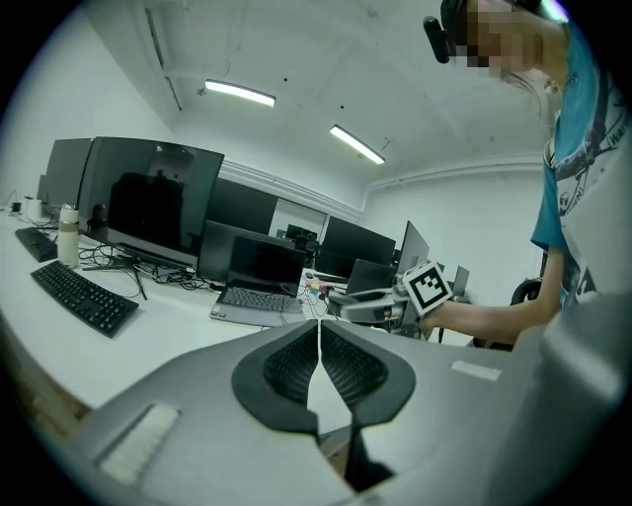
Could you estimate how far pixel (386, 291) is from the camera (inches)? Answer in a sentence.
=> Looking through the camera, pixel (386, 291) is about 11.5 inches away.
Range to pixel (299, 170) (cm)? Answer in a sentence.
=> The distance from the camera to pixel (299, 170) is 304.0 centimetres.
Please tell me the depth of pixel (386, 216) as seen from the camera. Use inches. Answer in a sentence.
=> From the viewpoint of this photo, pixel (386, 216) is 128.0 inches away.
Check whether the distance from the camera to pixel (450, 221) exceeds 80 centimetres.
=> Yep
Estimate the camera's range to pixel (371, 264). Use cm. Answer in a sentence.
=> In this image, the depth of pixel (371, 264) is roughly 84.3 centimetres.
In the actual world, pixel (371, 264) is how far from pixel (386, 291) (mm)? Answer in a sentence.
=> Measured point to point, pixel (371, 264) and pixel (386, 291) are 578 millimetres apart.
